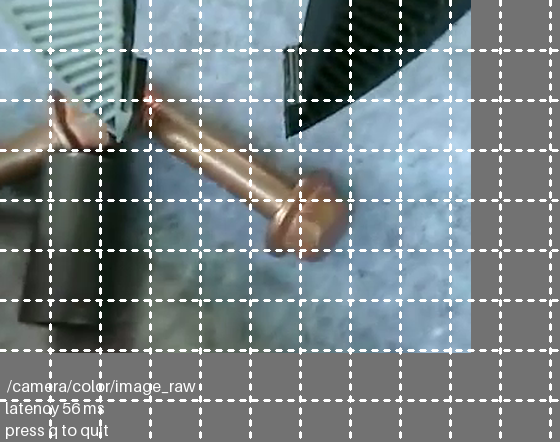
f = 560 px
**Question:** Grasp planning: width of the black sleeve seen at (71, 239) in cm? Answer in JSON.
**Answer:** {"answer_cm": 1.7}

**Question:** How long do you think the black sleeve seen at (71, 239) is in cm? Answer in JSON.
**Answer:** {"answer_cm": 3.6}

